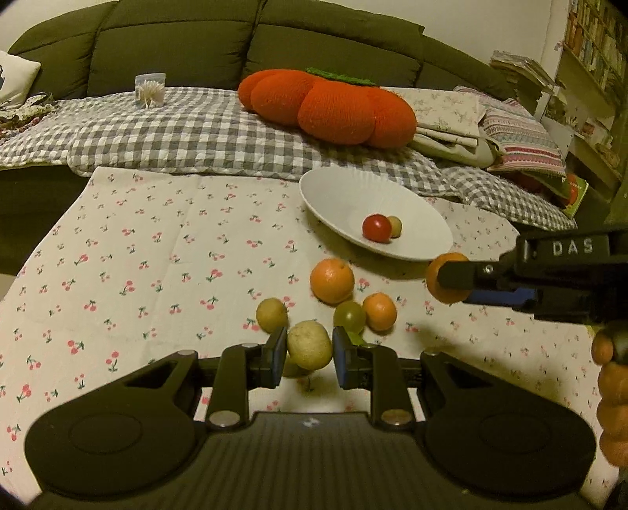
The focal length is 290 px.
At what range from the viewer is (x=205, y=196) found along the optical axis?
0.368m

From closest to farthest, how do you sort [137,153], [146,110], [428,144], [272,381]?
[272,381] → [137,153] → [146,110] → [428,144]

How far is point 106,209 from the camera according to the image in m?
0.306

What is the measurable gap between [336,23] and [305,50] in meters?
0.151

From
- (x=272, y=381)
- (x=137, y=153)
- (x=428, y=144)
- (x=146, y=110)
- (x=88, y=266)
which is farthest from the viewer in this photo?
(x=428, y=144)

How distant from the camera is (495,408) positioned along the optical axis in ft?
0.182

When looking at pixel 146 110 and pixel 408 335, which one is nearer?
pixel 408 335

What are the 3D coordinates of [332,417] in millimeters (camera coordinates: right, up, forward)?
(5, -36, 62)

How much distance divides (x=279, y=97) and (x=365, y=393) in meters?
0.430

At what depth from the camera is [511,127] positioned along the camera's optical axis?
60.3 cm

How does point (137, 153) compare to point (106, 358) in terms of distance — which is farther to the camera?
point (137, 153)

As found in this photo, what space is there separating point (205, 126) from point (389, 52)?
738 mm

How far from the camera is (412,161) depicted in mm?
526

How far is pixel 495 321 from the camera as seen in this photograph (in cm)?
28.8

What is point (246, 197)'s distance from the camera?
38.5cm

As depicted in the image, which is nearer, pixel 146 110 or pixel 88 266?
pixel 88 266

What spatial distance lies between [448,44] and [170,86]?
1.147 metres

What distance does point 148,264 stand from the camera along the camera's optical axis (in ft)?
0.838

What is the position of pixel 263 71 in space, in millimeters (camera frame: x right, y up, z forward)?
(-91, 367, 468)

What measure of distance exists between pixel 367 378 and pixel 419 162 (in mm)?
545

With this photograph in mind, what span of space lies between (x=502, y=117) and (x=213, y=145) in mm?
758

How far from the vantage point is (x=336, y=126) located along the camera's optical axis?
1.369ft

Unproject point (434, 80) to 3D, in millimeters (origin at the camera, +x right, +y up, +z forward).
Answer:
(441, 652, 825)
